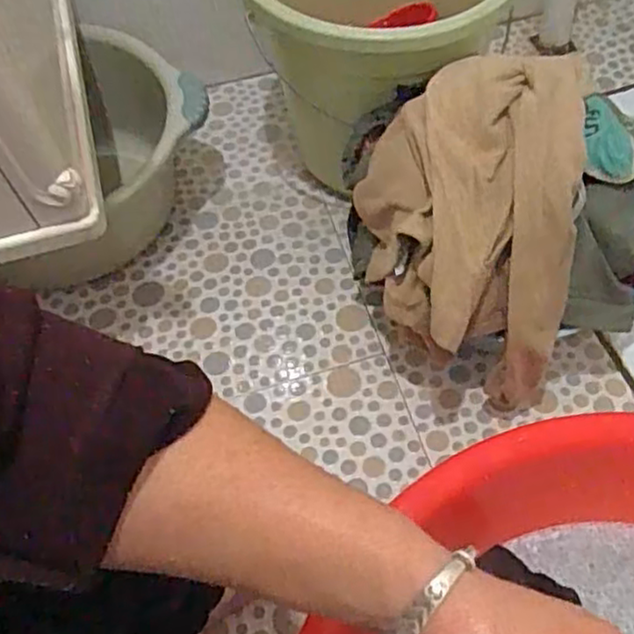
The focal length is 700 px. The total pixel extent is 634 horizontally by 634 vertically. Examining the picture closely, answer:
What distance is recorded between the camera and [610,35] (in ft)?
3.582

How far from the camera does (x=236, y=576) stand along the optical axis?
288 millimetres

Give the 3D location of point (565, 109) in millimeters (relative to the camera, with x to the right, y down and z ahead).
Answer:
(229, -188, 615)

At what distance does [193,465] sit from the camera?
27.9 cm

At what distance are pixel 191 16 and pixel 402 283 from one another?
0.606 m

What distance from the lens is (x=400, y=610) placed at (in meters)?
0.270

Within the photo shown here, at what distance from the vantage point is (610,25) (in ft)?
3.614

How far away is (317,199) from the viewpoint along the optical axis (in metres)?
0.970

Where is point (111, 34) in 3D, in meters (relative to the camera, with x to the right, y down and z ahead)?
(-0.256, -0.362, 0.944)

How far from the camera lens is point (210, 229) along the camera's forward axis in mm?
954

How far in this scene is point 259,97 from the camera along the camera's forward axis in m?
1.080

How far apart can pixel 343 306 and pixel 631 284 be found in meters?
0.343

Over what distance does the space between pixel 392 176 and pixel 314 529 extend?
0.478 meters

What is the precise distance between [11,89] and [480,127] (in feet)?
1.280

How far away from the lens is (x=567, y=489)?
608mm

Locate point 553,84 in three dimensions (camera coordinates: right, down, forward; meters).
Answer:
(0.225, -0.218, 0.637)

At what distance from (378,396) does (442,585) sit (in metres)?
0.529

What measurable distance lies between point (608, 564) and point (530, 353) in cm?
21.2
